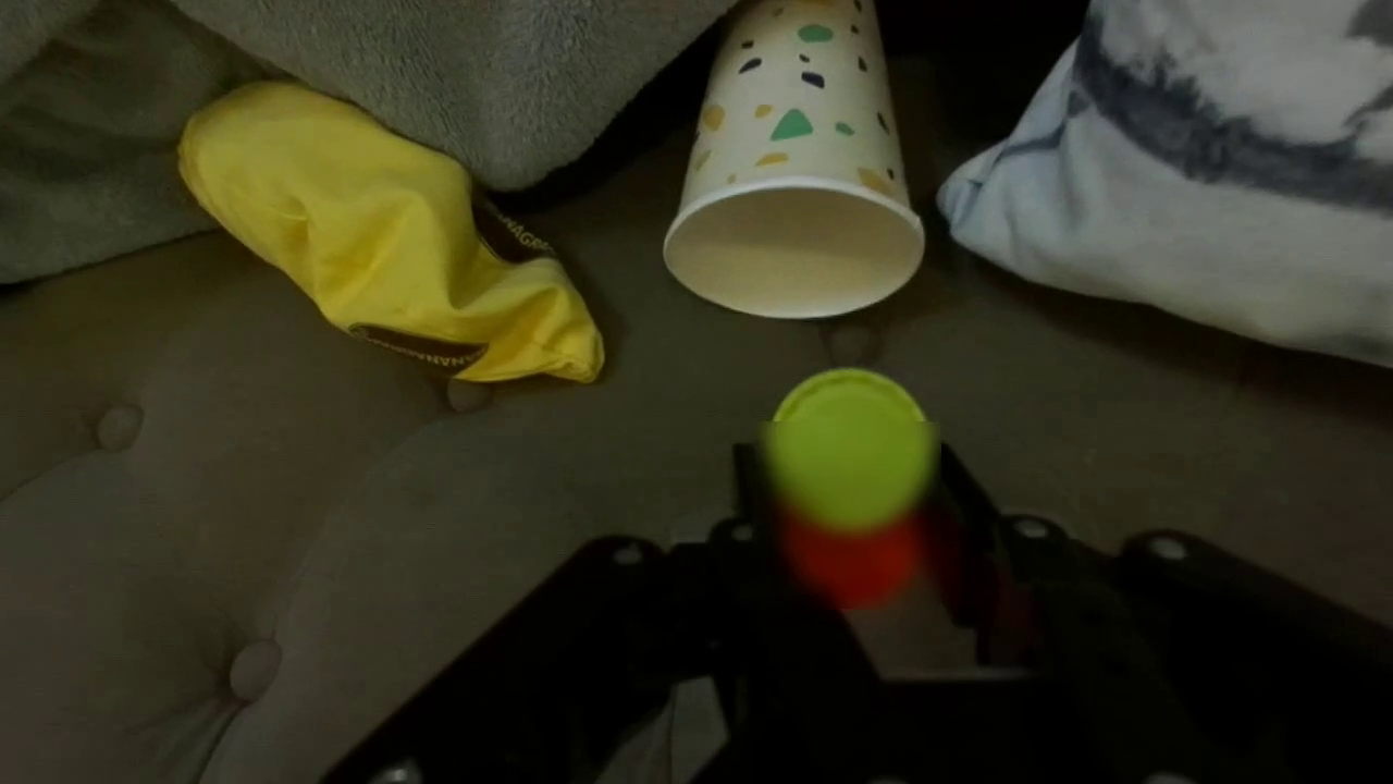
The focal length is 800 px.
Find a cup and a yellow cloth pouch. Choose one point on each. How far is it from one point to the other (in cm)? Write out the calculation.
Cup: pixel (796, 235), depth ≈ 30.7 cm
Yellow cloth pouch: pixel (345, 203), depth ≈ 27.9 cm
Difference in the image plane ≈ 16.1 cm
Depth difference = 30.7 − 27.9 = 2.8 cm
Straight-line distance = √(difference in the image plane² + depth difference²) = √(16.1² + 2.8²) = 16.3 cm
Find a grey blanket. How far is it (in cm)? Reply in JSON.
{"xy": [501, 80], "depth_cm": 27.6}
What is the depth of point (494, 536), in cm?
30.2
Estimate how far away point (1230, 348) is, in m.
0.29
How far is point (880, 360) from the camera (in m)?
0.31
